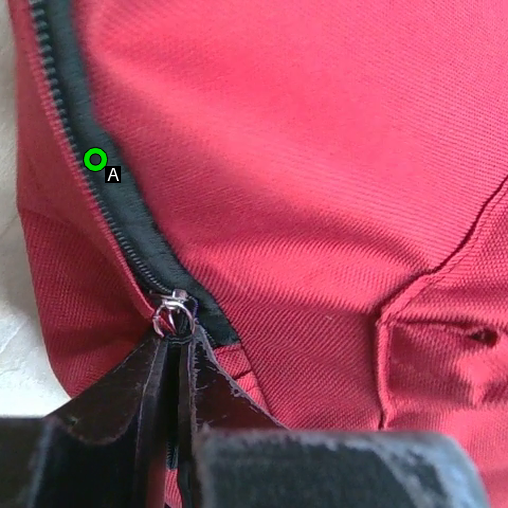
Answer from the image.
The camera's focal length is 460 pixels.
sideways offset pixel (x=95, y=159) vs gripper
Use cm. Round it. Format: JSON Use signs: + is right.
{"right_cm": -2}
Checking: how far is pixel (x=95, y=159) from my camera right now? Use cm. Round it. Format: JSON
{"result_cm": 12}
